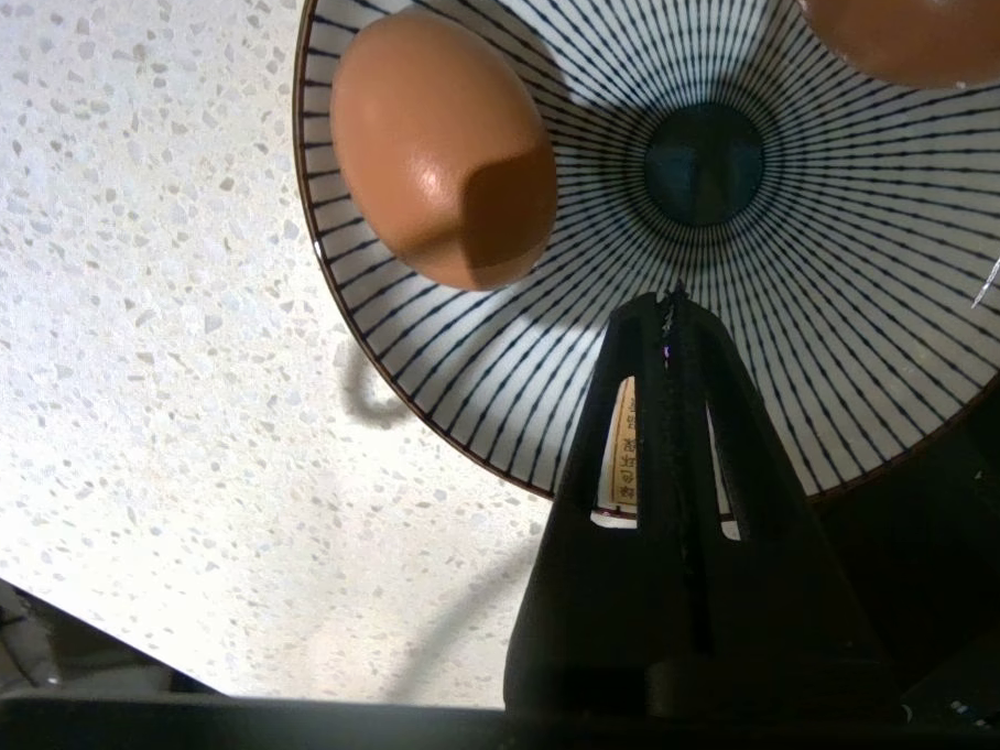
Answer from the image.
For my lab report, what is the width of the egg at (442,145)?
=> 1.6 in
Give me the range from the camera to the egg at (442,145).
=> 5.3 in
